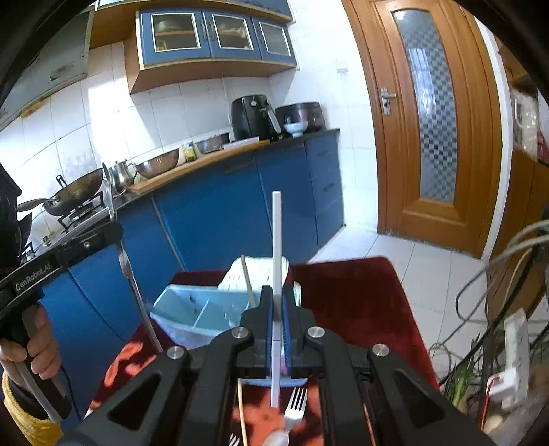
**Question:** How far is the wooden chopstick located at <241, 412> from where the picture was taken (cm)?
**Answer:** Depth: 21.1cm.

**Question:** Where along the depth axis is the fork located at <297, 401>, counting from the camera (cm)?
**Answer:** Approximately 22.1cm.

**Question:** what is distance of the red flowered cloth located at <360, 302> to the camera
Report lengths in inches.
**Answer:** 14.0in from the camera.

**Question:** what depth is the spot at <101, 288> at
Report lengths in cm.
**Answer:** 51.0cm from the camera.

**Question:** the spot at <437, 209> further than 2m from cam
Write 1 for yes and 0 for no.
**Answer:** 0

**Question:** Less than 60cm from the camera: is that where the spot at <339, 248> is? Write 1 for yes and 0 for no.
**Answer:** 0

